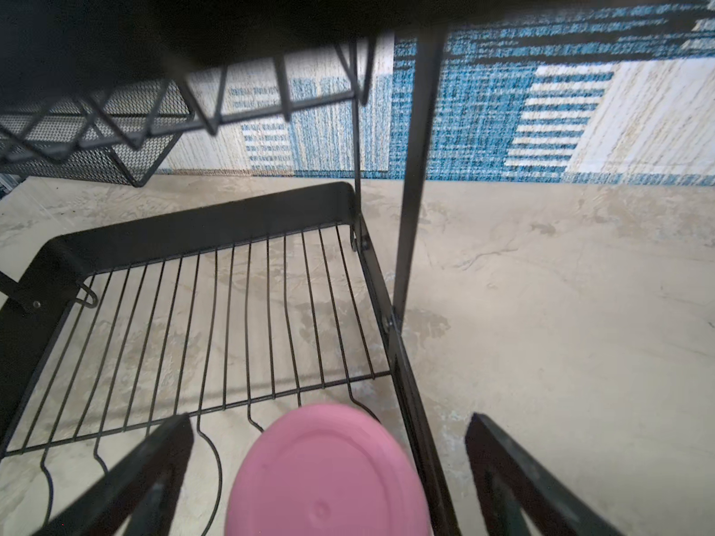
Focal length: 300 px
1. Please tell me the depth of the spot at <204, 386> as seen from the camera. Answer in cm.
~22.2 cm.
2. Depth of the solid pink cup @ <326, 474> from the viewer? Answer in cm.
~9.2 cm.
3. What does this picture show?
A round pink object sits between two dark gripper fingers in front of a black metal rack on a pale, marbled surface, with a blue and white patterned fabric behind it.
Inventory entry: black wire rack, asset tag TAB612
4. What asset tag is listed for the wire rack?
The rack's asset tag is TAB612.
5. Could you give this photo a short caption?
A gripper brings a round pink object up to a black wire rack.
